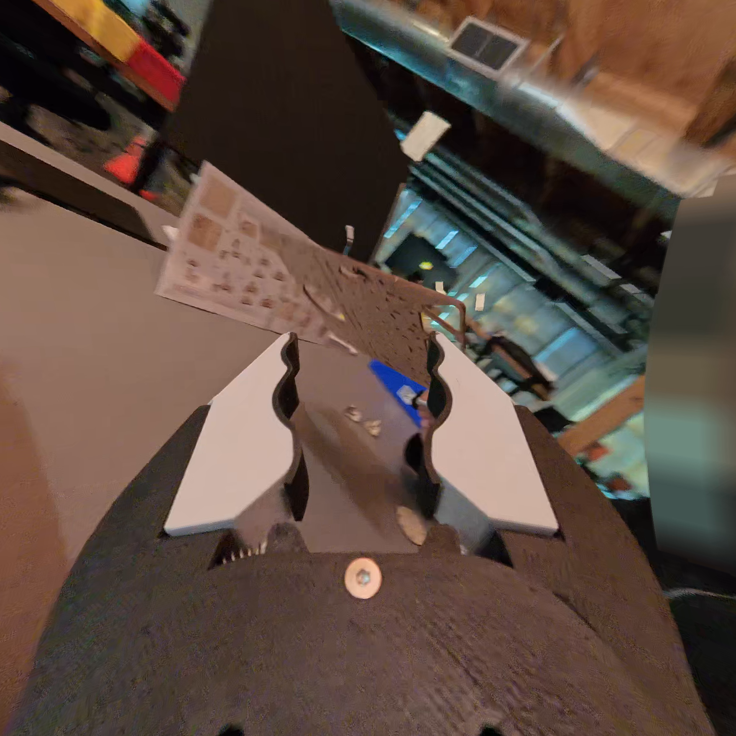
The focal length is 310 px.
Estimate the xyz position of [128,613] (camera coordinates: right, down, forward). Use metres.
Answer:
(-0.038, 0.039, 0.049)

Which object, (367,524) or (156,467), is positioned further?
(367,524)

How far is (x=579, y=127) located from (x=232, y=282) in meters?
3.152

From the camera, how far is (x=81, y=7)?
102.6cm

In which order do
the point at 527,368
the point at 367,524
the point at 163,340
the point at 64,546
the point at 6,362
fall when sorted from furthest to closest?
the point at 527,368 → the point at 367,524 → the point at 163,340 → the point at 6,362 → the point at 64,546

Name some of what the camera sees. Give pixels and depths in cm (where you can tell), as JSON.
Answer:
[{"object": "black panel", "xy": [286, 99], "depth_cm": 41.6}, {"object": "blue bin", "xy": [394, 382]}, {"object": "grey table", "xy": [99, 318], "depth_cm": 28.4}, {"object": "thin printed sheet", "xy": [247, 258], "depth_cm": 44.9}]

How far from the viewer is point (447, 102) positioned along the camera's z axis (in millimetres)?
4424

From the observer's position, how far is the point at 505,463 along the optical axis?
2.94 inches

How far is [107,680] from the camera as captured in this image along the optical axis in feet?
0.132

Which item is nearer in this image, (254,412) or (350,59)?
(254,412)

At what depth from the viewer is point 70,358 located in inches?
9.26

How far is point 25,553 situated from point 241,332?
1.124ft

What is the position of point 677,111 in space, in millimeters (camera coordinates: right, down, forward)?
(2557, -2117, 2547)

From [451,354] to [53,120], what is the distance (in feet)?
9.572

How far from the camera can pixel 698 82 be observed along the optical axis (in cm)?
233.7

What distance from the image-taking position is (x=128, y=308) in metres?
0.322

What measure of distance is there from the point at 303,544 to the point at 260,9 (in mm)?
548

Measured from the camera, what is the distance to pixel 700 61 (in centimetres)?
222.5
